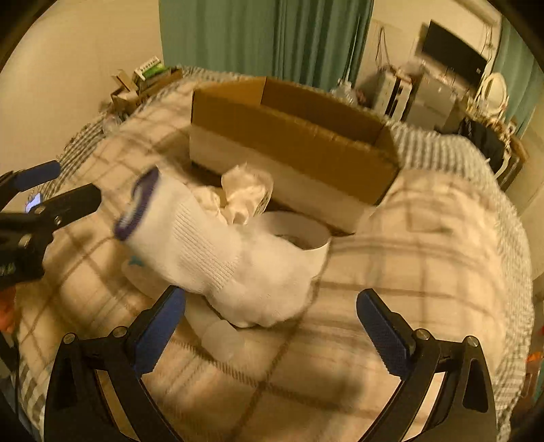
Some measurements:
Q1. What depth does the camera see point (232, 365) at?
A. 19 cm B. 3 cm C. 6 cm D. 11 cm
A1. D. 11 cm

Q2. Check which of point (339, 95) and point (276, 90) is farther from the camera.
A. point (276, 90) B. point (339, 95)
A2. B. point (339, 95)

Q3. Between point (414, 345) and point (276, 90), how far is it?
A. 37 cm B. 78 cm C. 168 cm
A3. A. 37 cm

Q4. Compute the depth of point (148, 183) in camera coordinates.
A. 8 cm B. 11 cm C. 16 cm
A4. A. 8 cm

